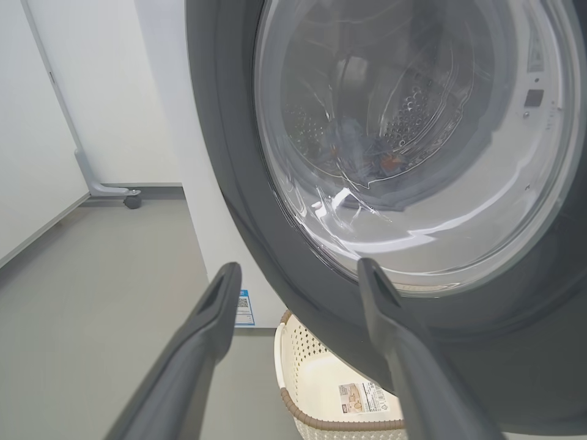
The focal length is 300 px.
From where the picture was taken, pixel (150, 32) is about 35cm away.
Measured from the camera, pixel (81, 370) is 58cm away.
From the viewpoint of this photo, pixel (103, 390) is 55cm away.
